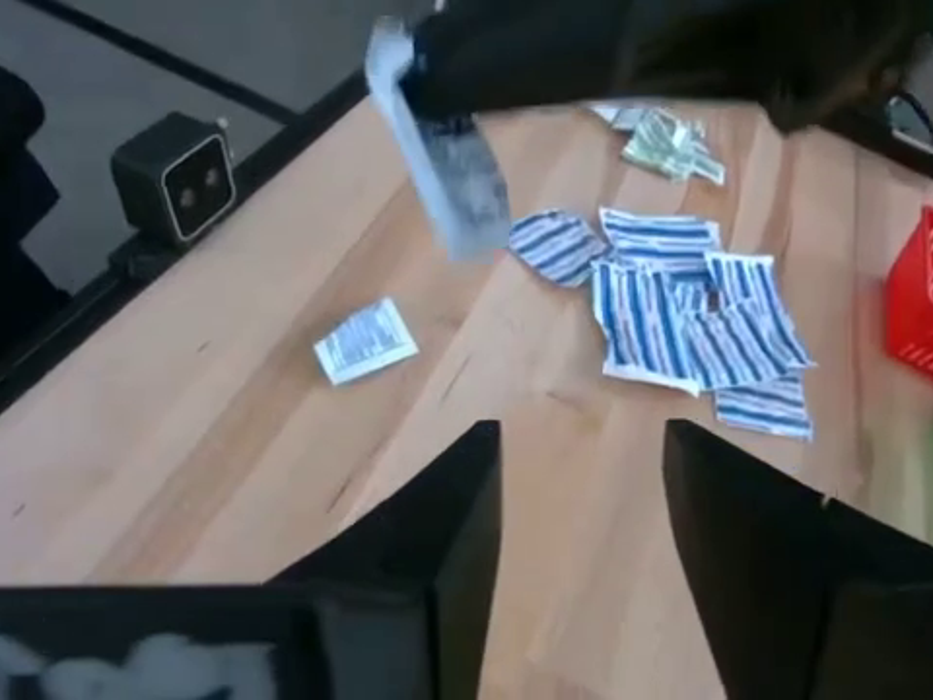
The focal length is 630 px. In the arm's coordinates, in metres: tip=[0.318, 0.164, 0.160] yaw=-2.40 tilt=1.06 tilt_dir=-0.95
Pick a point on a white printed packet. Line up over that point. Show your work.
White printed packet: at (370, 343)
Going straight down, the gripper lands at: (470, 678)
Gap right in the picture ≈ -0.061 m
Gap up in the picture ≈ 0.142 m
Picture right, in the arm's axes = (cos(yaw), sin(yaw)) = (cos(-2.40), sin(-2.40)) = (-0.737, -0.675)
Picture up, in the arm's axes = (-sin(yaw), cos(yaw)) = (0.675, -0.737)
Move = gap right × picture right + gap up × picture up = -0.061 × (-0.737, -0.675) + 0.142 × (0.675, -0.737) = (0.141, -0.063) m
New position = tip + move = (0.318, 0.164) + (0.141, -0.063) = (0.459, 0.101) m
Length of the move = √(0.141² + (-0.063)²) = 0.154 m
Lined up before moving (within 0.02 m)? 0.154 ≥ 0.02, so no
